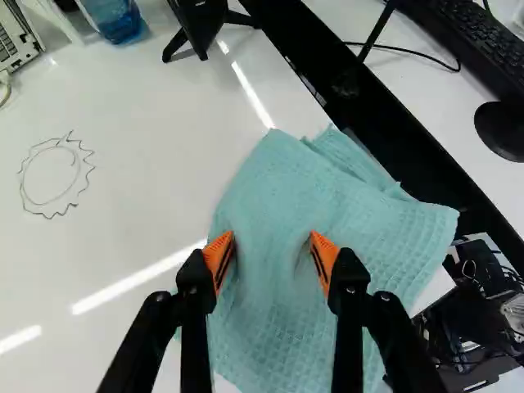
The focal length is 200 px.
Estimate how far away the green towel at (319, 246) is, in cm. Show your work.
Actual size: about 26.6 cm
Endpoints: (228, 380), (377, 163)
Apparent size = sqrt((377 - 228)^2 + (380 - 163)^2) = 263 px
Depth = focal length * actual size / apparent size = 200 * 26.6 / 263 = 20.2 cm
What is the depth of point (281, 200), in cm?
20.6
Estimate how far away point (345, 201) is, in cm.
20.4
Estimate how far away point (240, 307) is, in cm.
18.3
